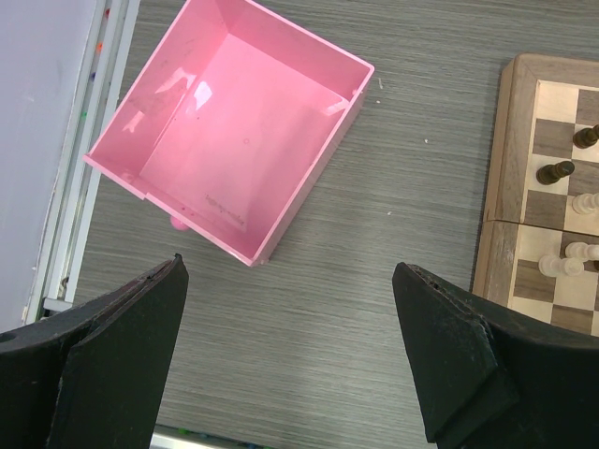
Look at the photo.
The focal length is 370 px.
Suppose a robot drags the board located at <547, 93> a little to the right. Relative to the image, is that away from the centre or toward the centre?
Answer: away from the centre
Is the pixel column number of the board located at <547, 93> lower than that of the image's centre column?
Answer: no
